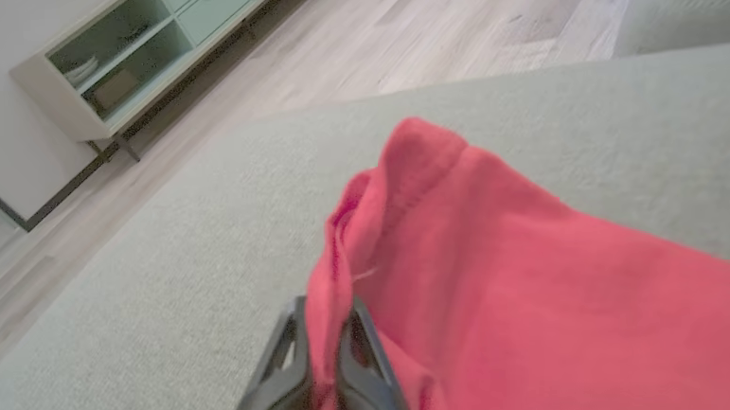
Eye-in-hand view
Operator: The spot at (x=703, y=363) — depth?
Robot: 12.5 cm
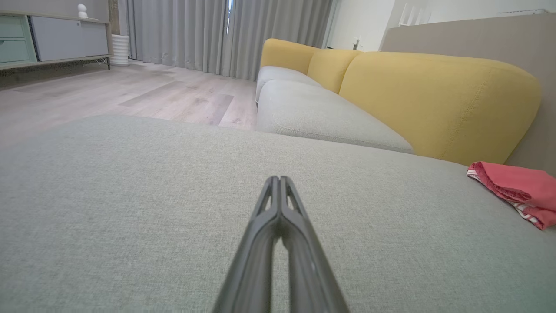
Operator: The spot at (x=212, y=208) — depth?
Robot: 23.0 cm
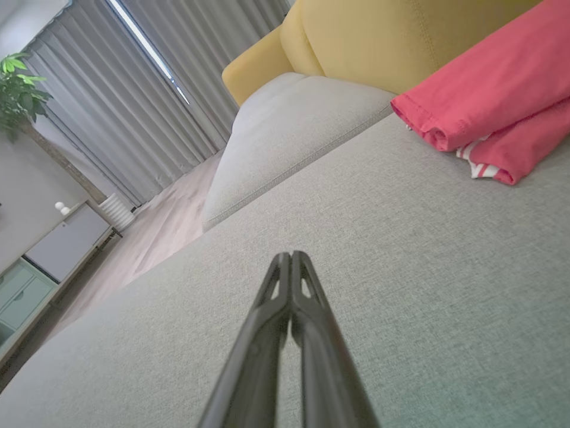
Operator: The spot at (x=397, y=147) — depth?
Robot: 32.9 cm
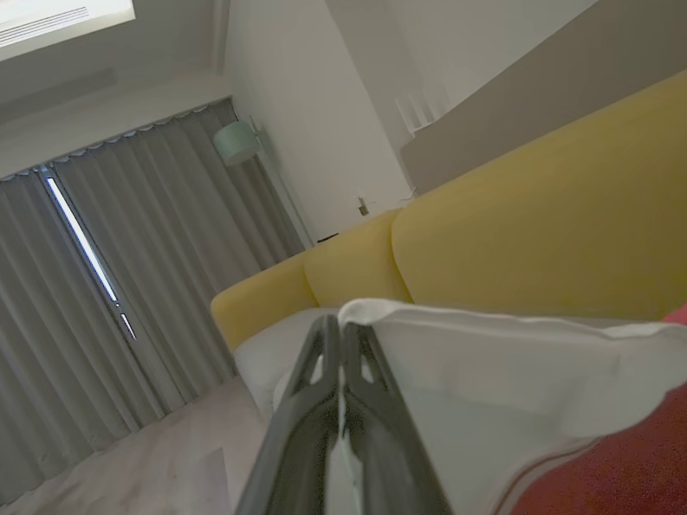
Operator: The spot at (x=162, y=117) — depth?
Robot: 321.4 cm
